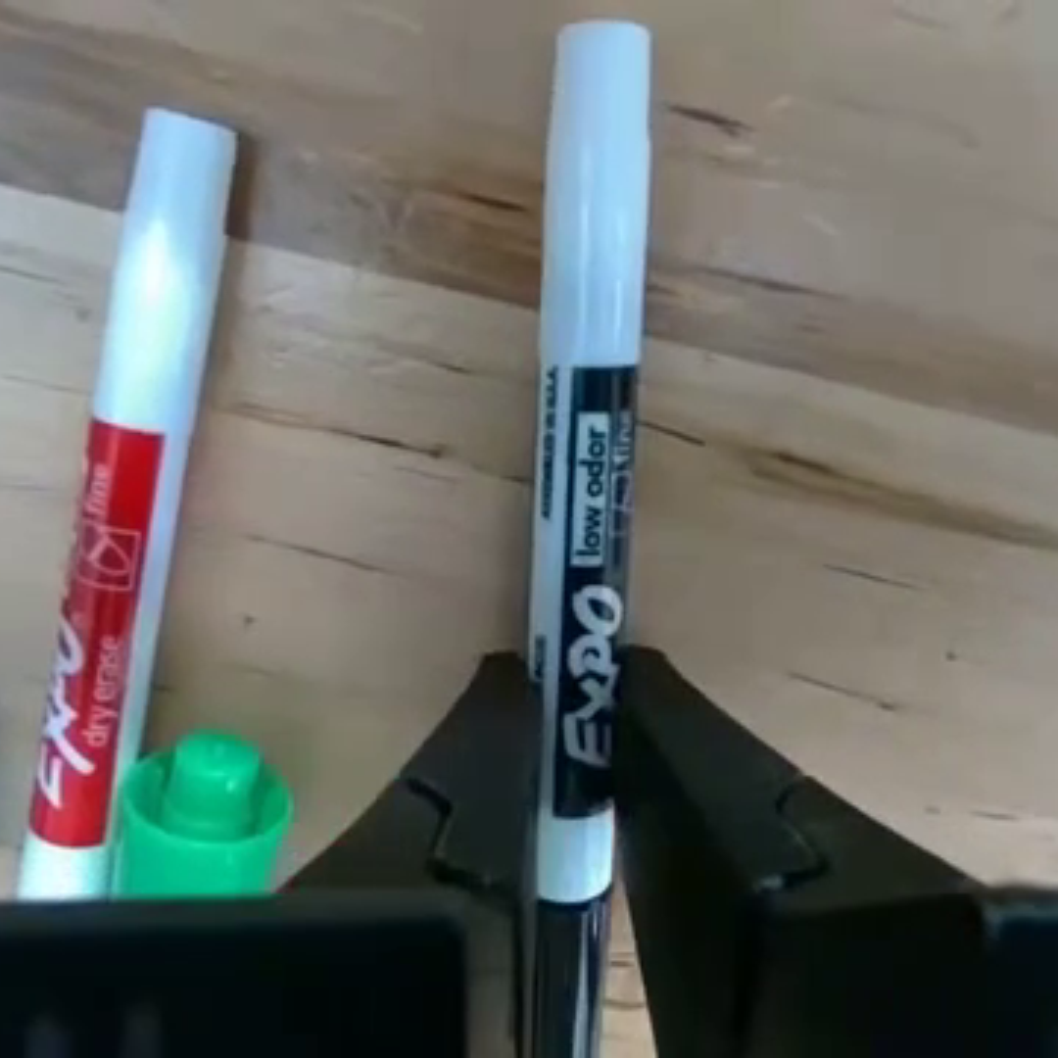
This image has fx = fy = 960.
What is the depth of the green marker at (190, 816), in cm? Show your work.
Real size ~ 1.6 cm
Endpoints: (122, 810), (289, 825)
Size in pixels = sqrt((289 - 122)**2 + (825 - 810)**2) = 168 px
Depth = focal length * real size / size in pixels = 960 * 1.6 / 168 = 9.1 cm
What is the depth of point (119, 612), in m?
0.09
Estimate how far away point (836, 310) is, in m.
0.08
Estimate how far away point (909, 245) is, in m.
0.08
